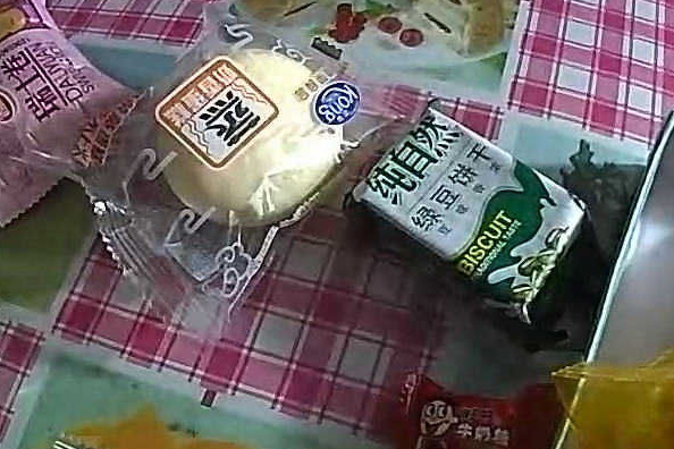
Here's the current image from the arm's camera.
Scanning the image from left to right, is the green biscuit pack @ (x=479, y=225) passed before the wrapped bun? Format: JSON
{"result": "no"}
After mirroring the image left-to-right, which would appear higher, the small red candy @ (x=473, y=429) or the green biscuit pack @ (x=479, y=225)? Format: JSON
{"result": "the green biscuit pack"}
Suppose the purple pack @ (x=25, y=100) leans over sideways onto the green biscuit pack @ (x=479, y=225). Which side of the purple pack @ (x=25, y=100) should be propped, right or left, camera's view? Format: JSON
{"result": "right"}
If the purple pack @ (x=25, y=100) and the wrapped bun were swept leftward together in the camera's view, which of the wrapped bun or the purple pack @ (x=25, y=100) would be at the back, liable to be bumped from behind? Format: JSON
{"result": "the wrapped bun"}
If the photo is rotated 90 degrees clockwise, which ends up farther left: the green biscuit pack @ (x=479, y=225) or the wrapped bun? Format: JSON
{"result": "the green biscuit pack"}
